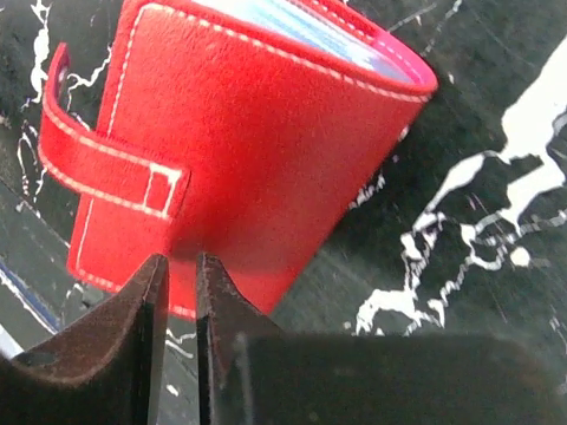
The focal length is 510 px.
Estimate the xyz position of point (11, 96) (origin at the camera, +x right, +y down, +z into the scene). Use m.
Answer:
(-0.129, -0.055, 0.225)

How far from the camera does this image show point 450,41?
13.2cm

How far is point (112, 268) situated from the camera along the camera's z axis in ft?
0.520

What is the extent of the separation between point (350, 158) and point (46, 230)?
0.190 m

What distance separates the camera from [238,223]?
5.68 inches

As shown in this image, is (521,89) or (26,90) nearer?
(521,89)

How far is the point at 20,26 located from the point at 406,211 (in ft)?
0.571

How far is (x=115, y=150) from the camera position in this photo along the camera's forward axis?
0.127 meters

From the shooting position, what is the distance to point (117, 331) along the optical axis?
0.084 m

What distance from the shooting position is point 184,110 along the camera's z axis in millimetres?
120

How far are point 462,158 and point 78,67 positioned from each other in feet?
0.480

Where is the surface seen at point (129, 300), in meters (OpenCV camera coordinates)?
(-0.031, 0.018, 0.101)

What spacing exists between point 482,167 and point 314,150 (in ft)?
0.149

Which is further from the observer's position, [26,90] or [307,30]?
[26,90]

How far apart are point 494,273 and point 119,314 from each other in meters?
0.106

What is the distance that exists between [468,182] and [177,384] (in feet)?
0.577

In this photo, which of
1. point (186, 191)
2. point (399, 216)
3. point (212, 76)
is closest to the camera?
point (212, 76)

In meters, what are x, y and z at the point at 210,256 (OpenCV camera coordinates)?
(-0.020, 0.012, 0.137)

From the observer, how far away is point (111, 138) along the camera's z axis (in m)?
0.126

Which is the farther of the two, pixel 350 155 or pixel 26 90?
pixel 26 90

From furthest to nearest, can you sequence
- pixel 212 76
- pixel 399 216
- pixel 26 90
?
1. pixel 26 90
2. pixel 399 216
3. pixel 212 76

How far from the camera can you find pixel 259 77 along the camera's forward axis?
0.115 metres

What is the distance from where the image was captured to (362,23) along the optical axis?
13.7 centimetres
